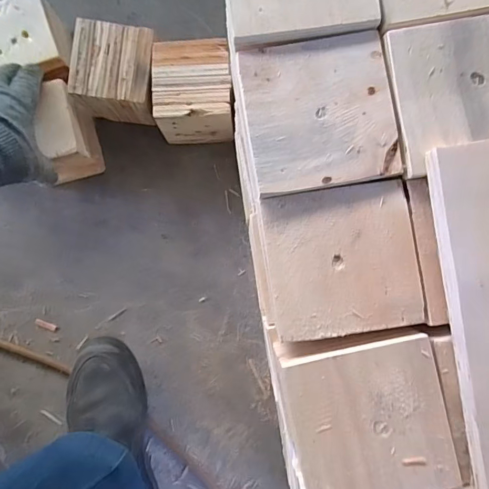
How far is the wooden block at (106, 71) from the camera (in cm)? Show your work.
Endpoints: (110, 22), (110, 120)
Real span ~ 12.9 cm
Span in the image = 120 - 22 = 98 px
Focal length ~ 390 px
Depth = focal length * real span / span in the image = 390 * 12.9 / 98 = 51.3 cm
